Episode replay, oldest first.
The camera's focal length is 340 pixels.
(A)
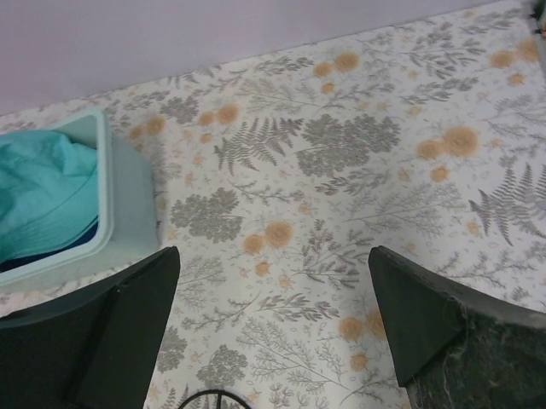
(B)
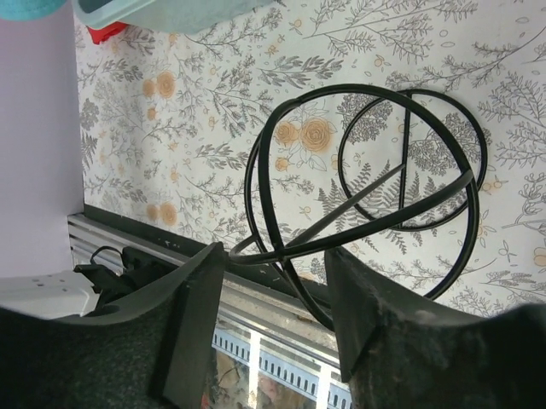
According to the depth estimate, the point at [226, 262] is fifty-one centimetres from the camera.
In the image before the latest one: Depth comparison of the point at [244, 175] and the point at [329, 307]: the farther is the point at [244, 175].
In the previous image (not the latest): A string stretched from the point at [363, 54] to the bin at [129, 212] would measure forty-four centimetres.
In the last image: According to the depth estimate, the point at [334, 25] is thirty-six centimetres from the camera.
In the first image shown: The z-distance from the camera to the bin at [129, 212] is forty-seven centimetres.
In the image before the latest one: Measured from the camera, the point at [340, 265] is forty-five centimetres away.
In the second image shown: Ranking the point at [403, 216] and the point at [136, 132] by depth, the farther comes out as the point at [136, 132].
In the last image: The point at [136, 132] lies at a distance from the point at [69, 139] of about twenty-four centimetres.
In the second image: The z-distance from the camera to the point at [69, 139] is seventy centimetres.
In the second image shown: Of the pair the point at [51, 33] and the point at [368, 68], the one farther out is the point at [51, 33].
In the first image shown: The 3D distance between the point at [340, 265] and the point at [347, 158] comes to sixteen centimetres.
